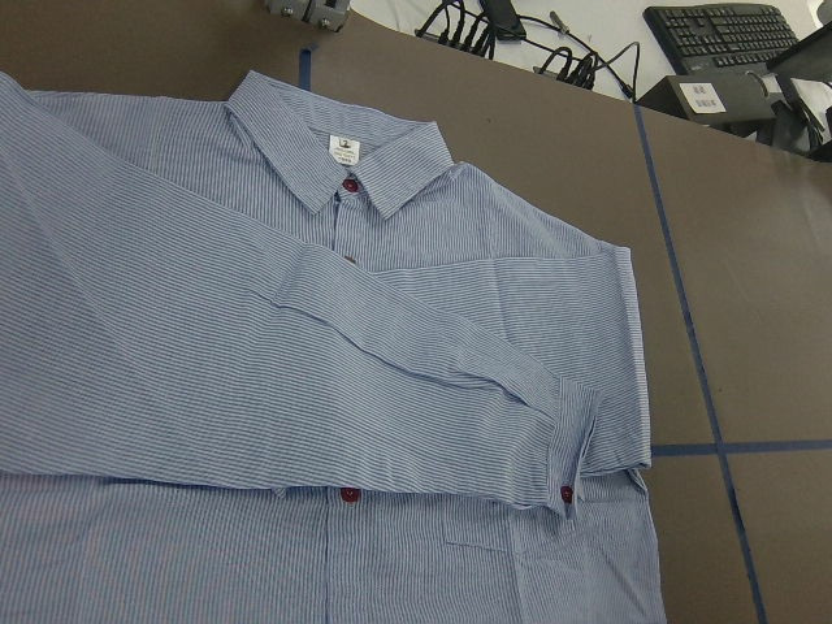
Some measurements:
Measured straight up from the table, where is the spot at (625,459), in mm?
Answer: 23
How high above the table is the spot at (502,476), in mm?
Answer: 16
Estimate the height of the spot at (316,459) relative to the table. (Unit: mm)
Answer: 17
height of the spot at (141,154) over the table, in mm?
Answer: 0
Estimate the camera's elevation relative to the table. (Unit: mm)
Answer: 392
